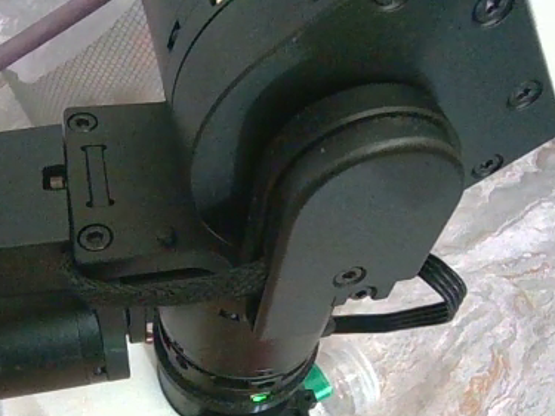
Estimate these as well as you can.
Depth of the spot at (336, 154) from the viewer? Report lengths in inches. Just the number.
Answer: 3.5
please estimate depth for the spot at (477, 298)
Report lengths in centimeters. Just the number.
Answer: 40.2
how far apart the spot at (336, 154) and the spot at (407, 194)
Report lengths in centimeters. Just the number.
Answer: 1.7
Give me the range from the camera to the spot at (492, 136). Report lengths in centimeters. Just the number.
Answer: 11.3
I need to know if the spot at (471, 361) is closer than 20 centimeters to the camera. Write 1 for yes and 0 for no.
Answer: 0
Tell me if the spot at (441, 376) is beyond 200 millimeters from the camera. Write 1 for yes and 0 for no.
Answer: 1
